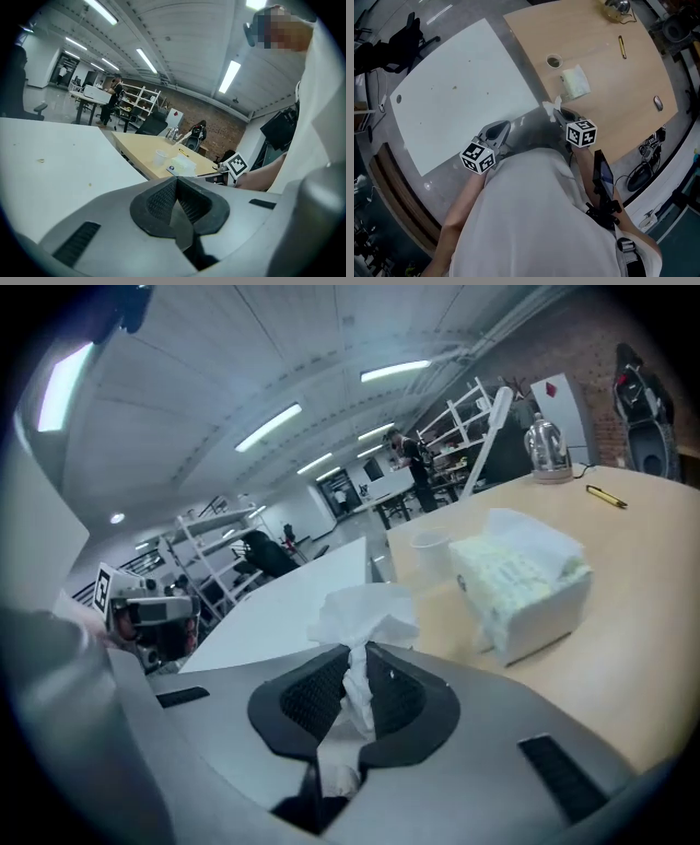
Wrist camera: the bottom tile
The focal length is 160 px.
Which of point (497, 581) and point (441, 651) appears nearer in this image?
point (497, 581)

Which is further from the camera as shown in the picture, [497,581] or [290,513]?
[290,513]

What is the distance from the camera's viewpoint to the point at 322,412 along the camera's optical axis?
9.305 ft

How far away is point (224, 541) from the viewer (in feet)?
7.538

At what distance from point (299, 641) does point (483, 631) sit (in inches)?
11.65

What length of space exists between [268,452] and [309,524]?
270.7 centimetres

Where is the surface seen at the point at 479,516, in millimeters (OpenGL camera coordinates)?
(337, 128, -387)

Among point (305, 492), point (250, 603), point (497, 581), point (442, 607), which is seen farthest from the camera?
point (305, 492)

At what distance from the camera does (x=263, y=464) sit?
355.1 centimetres

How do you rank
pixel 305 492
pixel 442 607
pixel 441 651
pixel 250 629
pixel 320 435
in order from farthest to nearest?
pixel 305 492 > pixel 320 435 > pixel 250 629 > pixel 442 607 > pixel 441 651

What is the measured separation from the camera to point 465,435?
251.2 centimetres

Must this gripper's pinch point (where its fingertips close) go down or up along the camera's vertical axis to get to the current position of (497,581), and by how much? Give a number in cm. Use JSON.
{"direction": "up", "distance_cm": 3.8}

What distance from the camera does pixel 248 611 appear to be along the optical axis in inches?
23.40

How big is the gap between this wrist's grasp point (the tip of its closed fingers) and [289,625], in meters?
0.309

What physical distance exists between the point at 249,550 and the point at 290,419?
3.076 metres

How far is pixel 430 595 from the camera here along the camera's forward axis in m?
0.247

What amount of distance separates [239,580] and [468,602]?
131.34 inches

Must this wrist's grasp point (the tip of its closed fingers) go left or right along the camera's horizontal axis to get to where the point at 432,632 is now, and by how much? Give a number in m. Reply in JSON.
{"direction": "right", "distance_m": 0.102}

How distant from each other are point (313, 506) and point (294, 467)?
1.493 meters

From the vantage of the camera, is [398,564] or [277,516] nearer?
[398,564]

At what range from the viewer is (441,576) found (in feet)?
0.845

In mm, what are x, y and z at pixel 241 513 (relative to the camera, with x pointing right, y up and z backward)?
(-2445, 1049, -2983)

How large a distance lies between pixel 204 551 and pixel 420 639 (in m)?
2.842

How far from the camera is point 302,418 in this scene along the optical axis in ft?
8.858

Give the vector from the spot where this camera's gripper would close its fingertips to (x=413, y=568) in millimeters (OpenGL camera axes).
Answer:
(123, 40, -228)

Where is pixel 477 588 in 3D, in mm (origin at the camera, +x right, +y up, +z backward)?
(118, -25, -141)

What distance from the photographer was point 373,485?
7.382 feet
